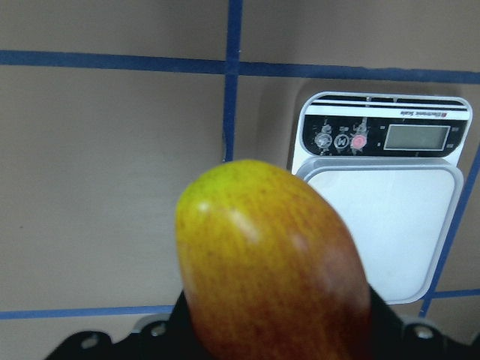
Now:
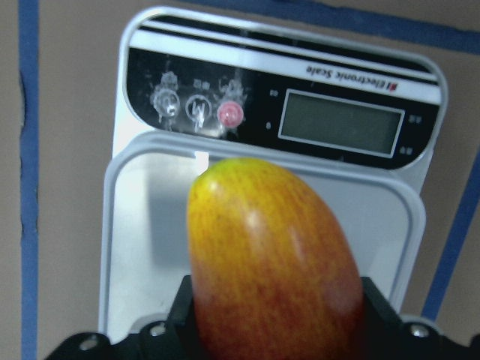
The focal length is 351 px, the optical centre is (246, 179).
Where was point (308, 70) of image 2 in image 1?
[401, 113]
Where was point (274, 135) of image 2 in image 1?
[382, 149]
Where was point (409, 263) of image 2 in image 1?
[454, 205]
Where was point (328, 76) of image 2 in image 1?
[411, 115]
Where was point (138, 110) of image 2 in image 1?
[308, 147]
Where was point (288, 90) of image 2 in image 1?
[390, 124]
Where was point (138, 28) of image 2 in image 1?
[310, 104]
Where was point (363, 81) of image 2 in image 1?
[429, 114]
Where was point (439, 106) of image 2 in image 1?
[467, 121]
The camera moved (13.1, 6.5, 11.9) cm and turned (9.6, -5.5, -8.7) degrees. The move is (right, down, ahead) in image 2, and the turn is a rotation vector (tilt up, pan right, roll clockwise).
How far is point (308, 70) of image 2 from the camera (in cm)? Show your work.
Same point in image 1: (401, 113)
Lens distortion: small
Without the rotation = (401, 113) rotated by (-9.6, 5.5, 8.7) degrees = (445, 198)
Parallax in x = 445 - 308 = 137 px
Pixels from centre = 445 - 246 = 199 px
Depth = (focal length × move right - pixels from centre × move ahead) / parallax = (351 × 13.1 - 199 × 11.9) / 137 = (4598.1 - 2368.1) / 137 = 2230 / 137 = 16.3 cm
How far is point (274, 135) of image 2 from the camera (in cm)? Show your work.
Same point in image 1: (382, 149)
Lens distortion: small
Without the rotation = (382, 149) rotated by (-9.6, 5.5, 8.7) degrees = (422, 232)
Parallax in x = 422 - 274 = 148 px
Pixels from centre = 422 - 246 = 176 px
Depth = (focal length × move right - pixels from centre × move ahead) / parallax = (351 × 13.1 - 176 × 11.9) / 148 = (4598.1 - 2094.4) / 148 = 2503.7 / 148 = 16.9 cm
